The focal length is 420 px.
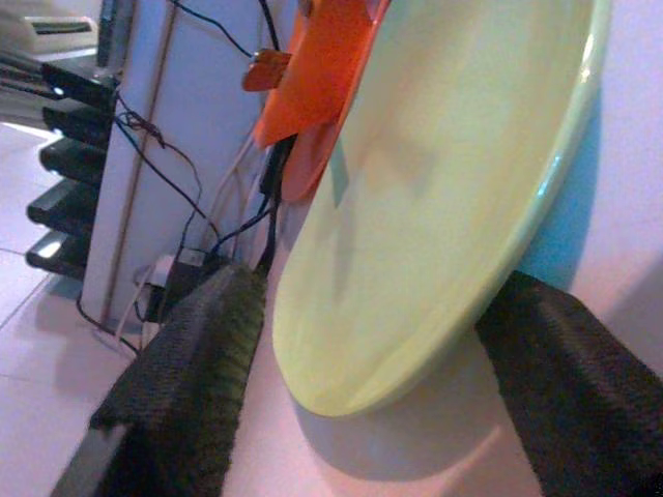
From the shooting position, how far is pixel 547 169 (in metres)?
0.082

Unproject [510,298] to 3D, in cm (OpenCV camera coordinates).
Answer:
(3.6, 0.9, 8.5)

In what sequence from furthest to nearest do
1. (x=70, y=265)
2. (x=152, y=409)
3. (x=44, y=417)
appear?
(x=70, y=265), (x=44, y=417), (x=152, y=409)

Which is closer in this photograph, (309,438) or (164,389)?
(164,389)

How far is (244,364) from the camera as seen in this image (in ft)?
0.280

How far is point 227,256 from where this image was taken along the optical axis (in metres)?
0.638

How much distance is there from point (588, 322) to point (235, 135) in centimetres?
55.1

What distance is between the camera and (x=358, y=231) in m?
0.208

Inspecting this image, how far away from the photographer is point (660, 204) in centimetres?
8.2

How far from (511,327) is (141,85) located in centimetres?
56.0

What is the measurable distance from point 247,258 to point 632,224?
1.879ft

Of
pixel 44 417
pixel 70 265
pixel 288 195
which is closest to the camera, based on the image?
pixel 288 195

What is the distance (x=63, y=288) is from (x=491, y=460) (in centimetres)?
82.9

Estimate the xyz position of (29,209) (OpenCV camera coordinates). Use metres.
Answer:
(-0.463, -0.067, 0.630)

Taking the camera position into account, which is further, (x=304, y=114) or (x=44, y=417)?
(x=44, y=417)

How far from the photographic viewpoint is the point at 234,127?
1.834ft

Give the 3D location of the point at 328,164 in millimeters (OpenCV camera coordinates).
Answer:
(-3, -61, 284)

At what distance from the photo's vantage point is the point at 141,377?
2.59 inches

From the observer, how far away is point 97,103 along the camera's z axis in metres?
0.566

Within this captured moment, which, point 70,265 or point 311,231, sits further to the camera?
point 70,265

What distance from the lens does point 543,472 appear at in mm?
72

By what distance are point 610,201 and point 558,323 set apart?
0.037 m

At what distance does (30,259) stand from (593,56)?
832 millimetres
